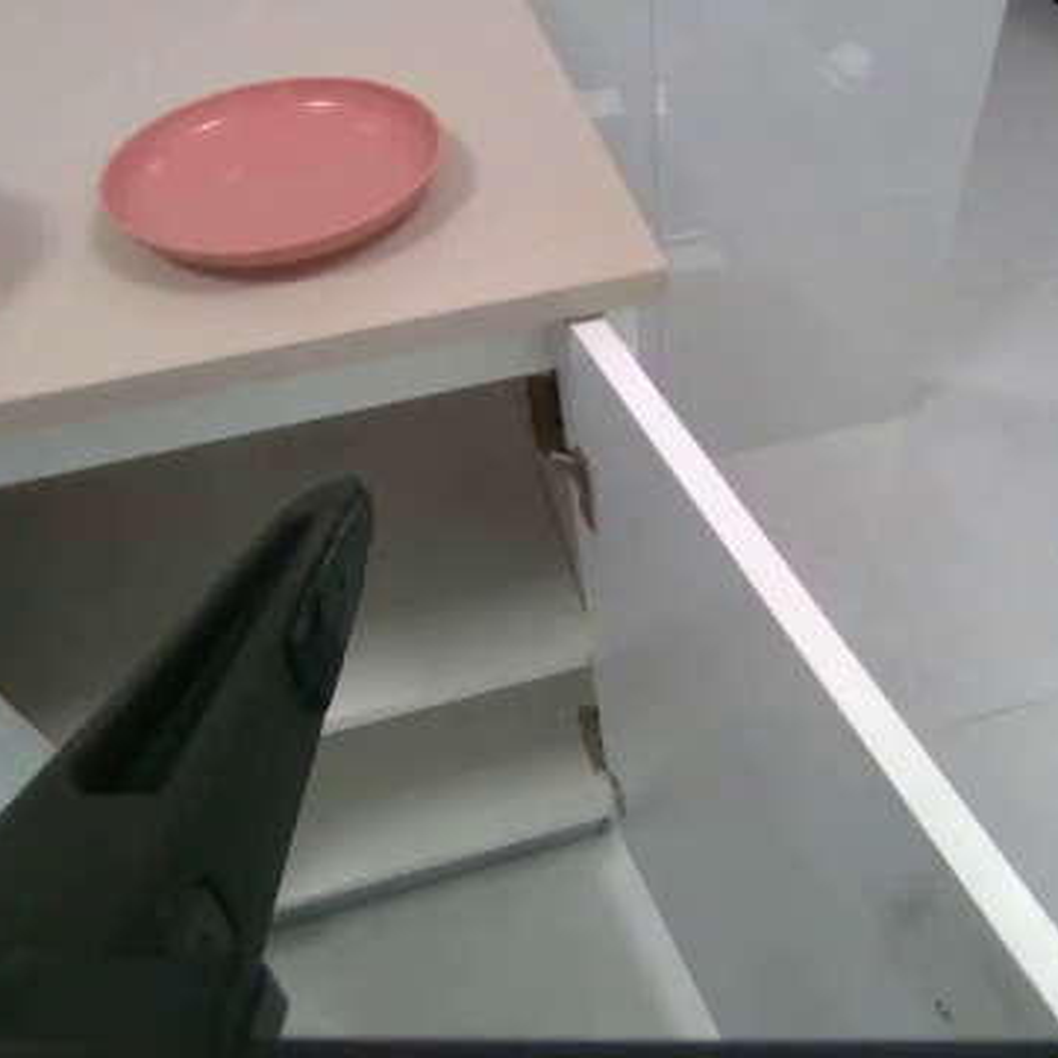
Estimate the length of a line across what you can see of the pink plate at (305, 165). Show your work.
Real span ~ 16.7 cm
Edges: (109, 214), (439, 132)
Span in pixels = sqrt((439 - 109)**2 + (214 - 132)**2) = 340 px
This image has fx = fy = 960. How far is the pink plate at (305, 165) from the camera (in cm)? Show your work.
Distance from the camera = focal length * real span / span in pixels = 960 * 16.7 / 340 = 47.2 cm
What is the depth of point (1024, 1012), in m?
0.287
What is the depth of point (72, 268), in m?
0.457
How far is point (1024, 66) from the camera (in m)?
2.034
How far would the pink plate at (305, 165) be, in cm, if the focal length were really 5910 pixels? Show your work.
Distance from the camera = focal length * real span / span in pixels = 5910 * 16.7 / 340 = 290.3 cm
